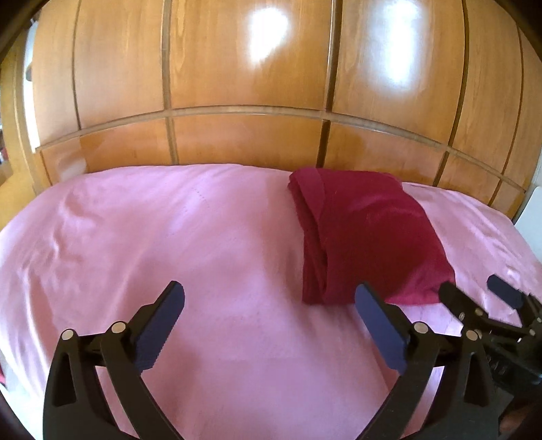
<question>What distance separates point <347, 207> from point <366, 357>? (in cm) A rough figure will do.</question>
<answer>~19 centimeters</answer>
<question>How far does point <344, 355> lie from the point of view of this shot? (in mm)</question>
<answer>~168 millimeters</answer>
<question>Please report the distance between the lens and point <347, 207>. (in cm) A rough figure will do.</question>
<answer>~28 centimeters</answer>
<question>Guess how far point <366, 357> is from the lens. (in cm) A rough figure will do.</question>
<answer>~16 centimeters</answer>
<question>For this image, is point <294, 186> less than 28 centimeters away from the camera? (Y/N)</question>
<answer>N</answer>
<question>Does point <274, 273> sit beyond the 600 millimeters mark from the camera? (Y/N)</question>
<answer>N</answer>
